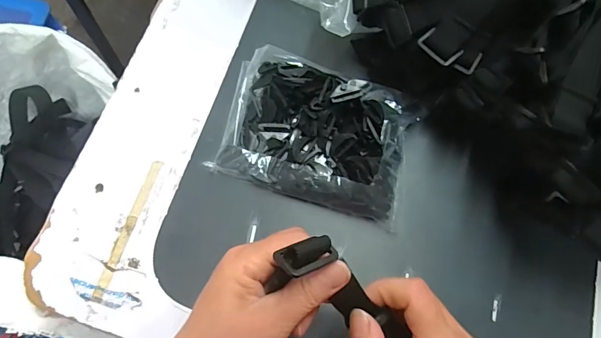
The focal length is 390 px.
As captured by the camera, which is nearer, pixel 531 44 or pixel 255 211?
pixel 531 44

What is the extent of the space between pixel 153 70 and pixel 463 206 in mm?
338

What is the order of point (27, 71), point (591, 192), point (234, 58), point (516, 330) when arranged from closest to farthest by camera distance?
point (591, 192) < point (516, 330) < point (234, 58) < point (27, 71)

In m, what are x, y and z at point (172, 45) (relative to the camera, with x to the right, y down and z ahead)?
(-0.136, -0.131, 0.414)

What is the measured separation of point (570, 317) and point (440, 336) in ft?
0.674

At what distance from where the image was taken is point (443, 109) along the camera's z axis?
379 mm

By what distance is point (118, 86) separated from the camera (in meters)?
0.398

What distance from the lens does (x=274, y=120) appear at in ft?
1.225

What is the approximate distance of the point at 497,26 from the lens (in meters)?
0.312

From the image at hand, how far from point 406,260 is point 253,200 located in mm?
150

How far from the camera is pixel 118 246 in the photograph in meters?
0.351

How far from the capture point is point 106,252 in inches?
13.73

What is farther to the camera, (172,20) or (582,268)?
(172,20)

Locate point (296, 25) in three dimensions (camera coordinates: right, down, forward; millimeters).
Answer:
(-4, -155, 422)

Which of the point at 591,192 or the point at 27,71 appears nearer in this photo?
the point at 591,192

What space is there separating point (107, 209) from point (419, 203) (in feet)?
0.957

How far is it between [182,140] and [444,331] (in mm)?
282

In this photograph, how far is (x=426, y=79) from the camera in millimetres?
340

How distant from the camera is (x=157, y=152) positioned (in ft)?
1.241

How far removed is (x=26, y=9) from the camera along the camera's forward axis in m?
0.646

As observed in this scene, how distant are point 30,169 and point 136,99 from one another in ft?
0.750

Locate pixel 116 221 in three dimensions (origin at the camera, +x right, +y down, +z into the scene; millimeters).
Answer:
(-168, 48, 356)

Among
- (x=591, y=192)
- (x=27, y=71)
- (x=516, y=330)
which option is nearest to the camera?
(x=591, y=192)
